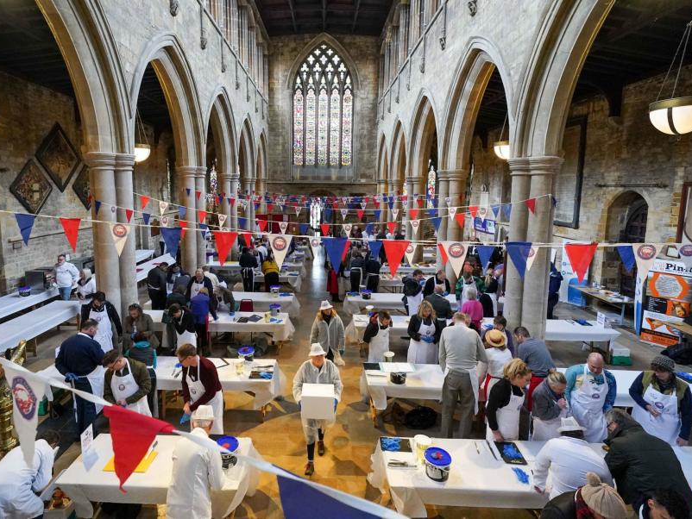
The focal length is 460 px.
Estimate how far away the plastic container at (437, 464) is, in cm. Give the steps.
Opposite edges: (437, 446), (437, 481)
Physical span ≈ 27.9 cm
Span in pixels = 481 − 446 = 35 px
Depth = focal length × physical span / span in pixels = 460 × 27.9 / 35 = 366.7 cm
